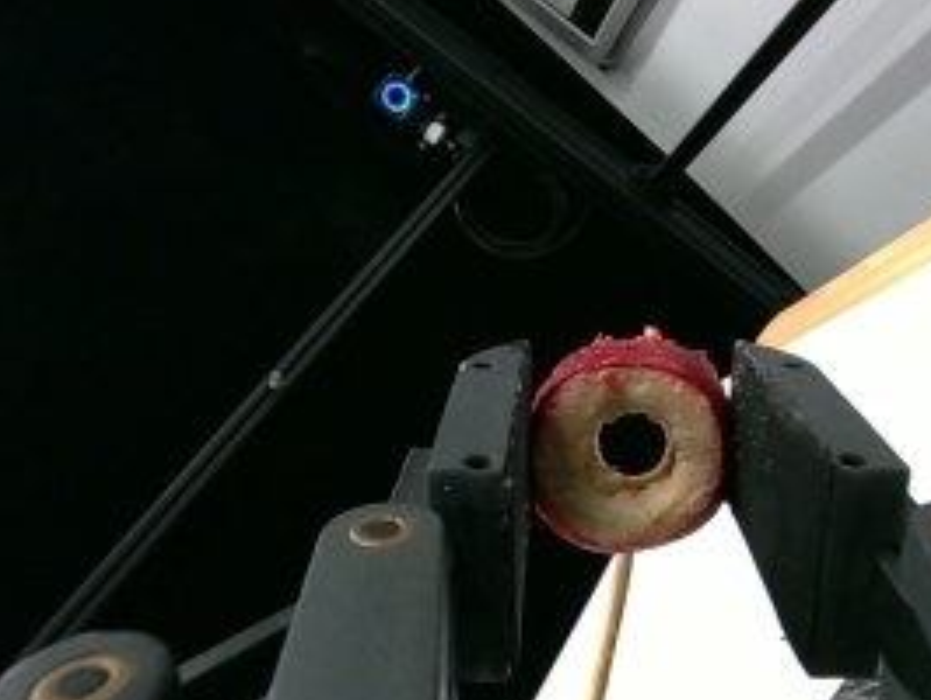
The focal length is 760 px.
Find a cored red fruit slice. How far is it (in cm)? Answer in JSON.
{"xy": [628, 400], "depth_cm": 10.4}
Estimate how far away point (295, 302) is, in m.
1.28
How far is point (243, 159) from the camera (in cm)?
131.6
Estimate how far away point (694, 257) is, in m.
1.47
